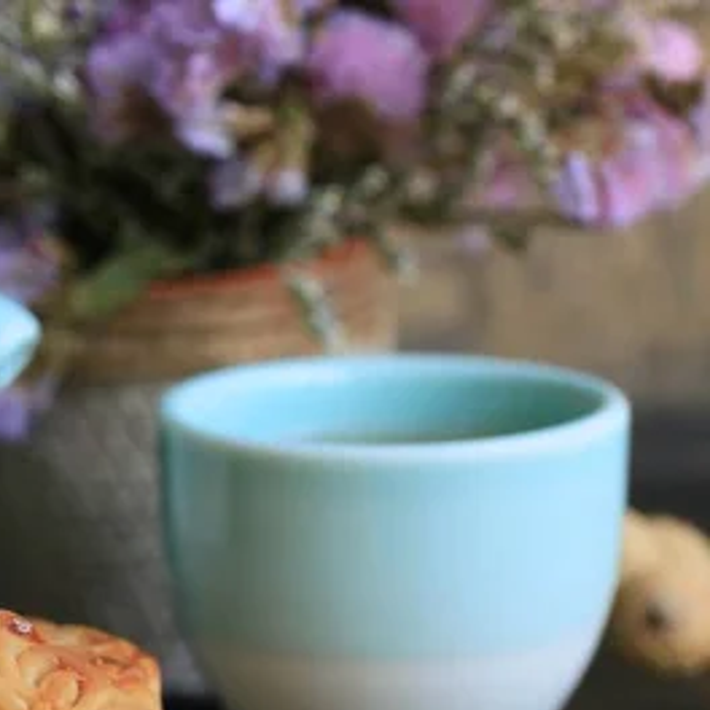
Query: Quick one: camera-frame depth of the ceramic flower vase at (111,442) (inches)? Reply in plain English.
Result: From where the picture was taken, the ceramic flower vase at (111,442) is about 26.5 in away.
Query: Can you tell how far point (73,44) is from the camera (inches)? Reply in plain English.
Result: From the viewpoint of this photo, point (73,44) is 25.7 in away.
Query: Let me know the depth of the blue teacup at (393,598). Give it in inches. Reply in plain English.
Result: In camera coordinates, the blue teacup at (393,598) has a depth of 23.0 in.
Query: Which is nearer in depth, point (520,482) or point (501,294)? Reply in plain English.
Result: Of point (520,482) and point (501,294), the camera is closer to point (520,482).
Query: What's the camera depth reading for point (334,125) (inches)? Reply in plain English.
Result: The distance from the camera to point (334,125) is 25.7 in.
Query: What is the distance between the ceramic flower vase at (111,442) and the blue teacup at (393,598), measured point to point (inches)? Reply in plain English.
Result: The segment joining the ceramic flower vase at (111,442) and the blue teacup at (393,598) has a length of 4.0 in.
